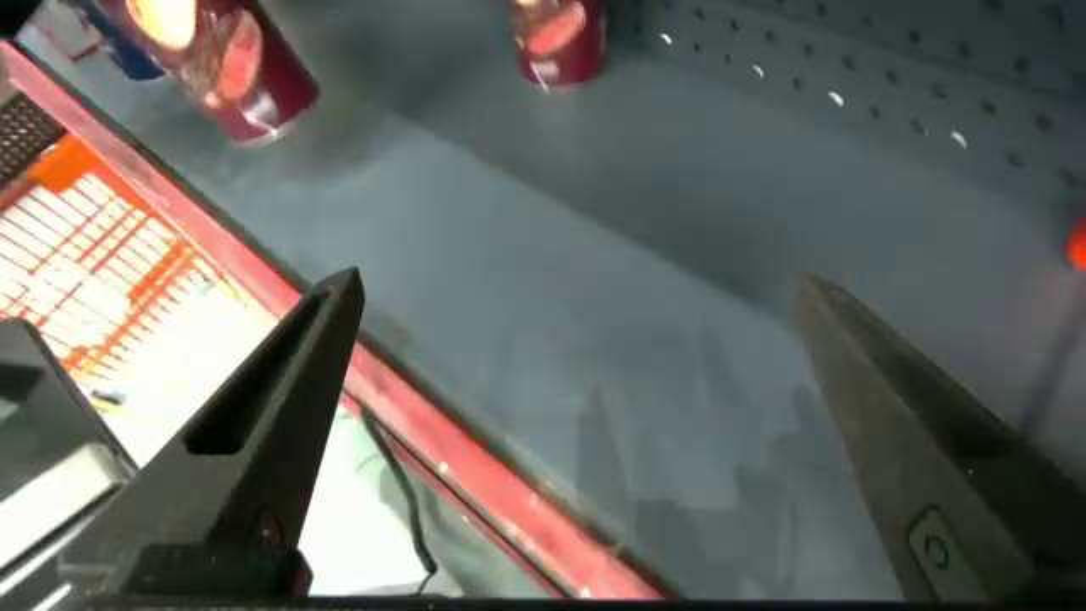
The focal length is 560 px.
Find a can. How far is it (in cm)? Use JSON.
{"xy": [570, 50], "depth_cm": 38.7}
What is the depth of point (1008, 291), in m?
0.297
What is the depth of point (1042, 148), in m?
0.315
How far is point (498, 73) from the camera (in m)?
0.433
